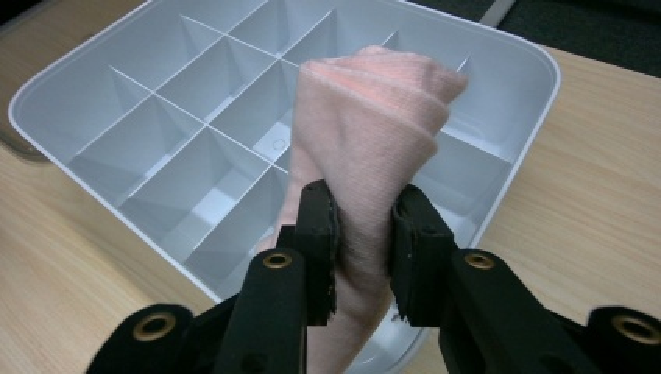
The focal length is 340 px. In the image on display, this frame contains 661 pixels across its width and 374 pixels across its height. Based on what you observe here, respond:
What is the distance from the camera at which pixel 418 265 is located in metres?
0.073

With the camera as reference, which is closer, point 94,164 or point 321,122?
point 321,122

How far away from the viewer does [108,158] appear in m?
0.251

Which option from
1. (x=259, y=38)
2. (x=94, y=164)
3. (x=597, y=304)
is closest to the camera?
(x=597, y=304)

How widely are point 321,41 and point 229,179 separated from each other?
146 mm

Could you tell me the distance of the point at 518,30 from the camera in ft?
4.460

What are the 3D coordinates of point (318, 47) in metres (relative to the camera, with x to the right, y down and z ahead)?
(-0.010, -0.123, 0.299)

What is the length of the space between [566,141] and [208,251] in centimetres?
28.7

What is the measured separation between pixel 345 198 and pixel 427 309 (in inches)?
1.30

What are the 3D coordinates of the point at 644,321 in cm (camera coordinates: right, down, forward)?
(5.2, 2.2, 5.5)

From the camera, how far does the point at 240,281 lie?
0.769 ft

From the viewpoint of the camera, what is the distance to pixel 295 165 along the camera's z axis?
4.31 inches

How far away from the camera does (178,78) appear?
27.0 centimetres

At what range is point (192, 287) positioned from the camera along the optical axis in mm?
236

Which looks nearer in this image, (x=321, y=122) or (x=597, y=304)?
(x=321, y=122)

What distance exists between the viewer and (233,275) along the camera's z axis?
9.30 inches

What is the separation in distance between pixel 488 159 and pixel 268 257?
0.609ft
